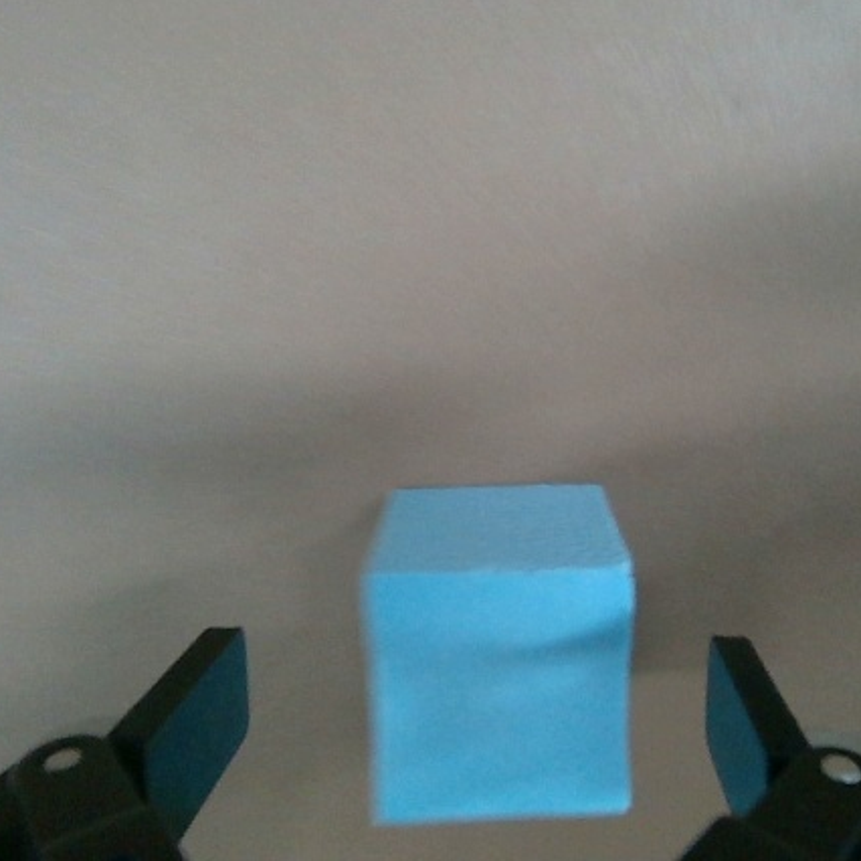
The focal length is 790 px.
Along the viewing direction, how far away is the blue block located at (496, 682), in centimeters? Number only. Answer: 15.3
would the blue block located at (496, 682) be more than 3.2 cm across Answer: yes
